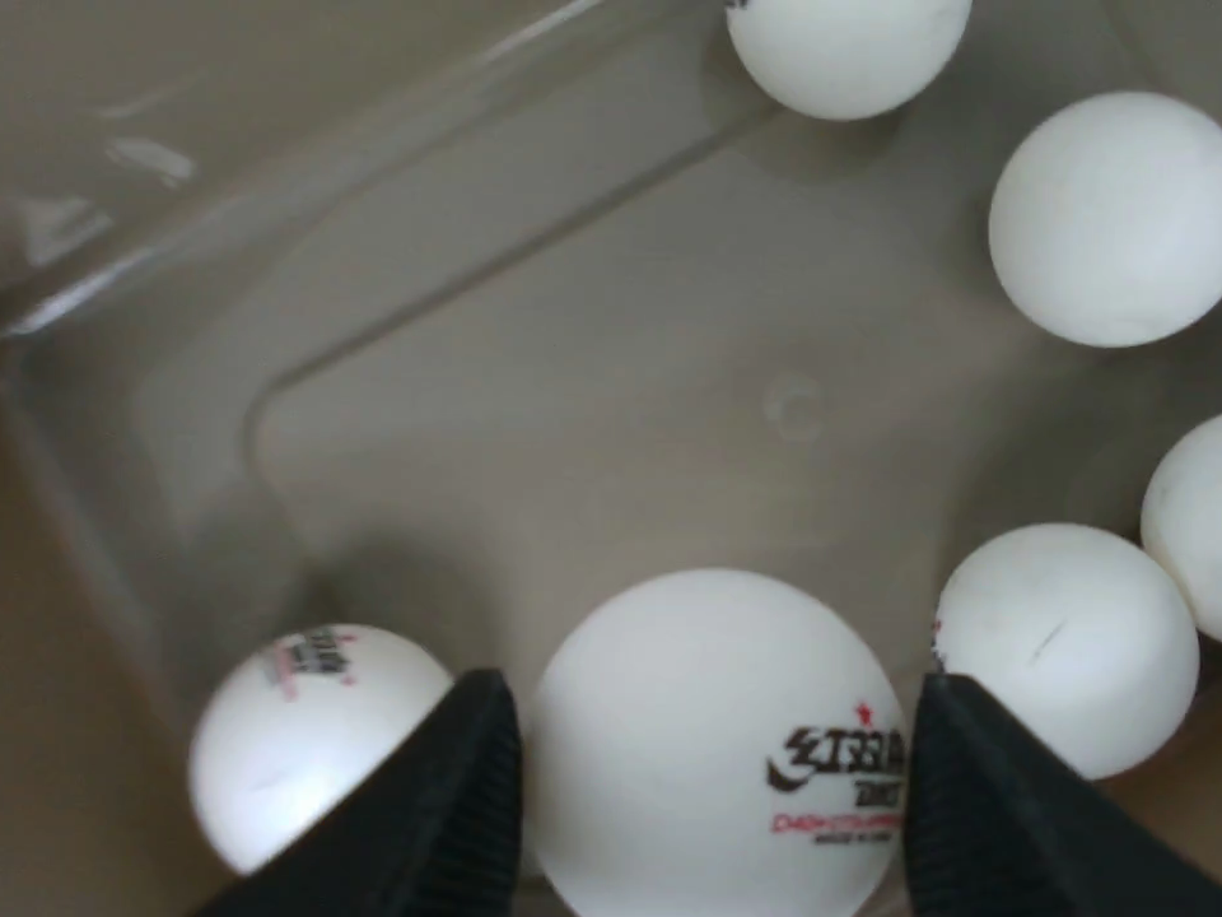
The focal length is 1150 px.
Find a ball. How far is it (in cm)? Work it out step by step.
Position in the image: (1124, 201)
Endpoints: (1122, 93), (1122, 345)
Span in pixels = 345 - 93 = 252 px
Physical span ≈ 3.8 cm
Distance = focal length × physical span / span in pixels = 1150 × 3.8 / 252 = 17.3 cm
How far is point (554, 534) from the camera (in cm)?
19.7
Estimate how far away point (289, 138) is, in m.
0.198
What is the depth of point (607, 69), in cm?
20.0
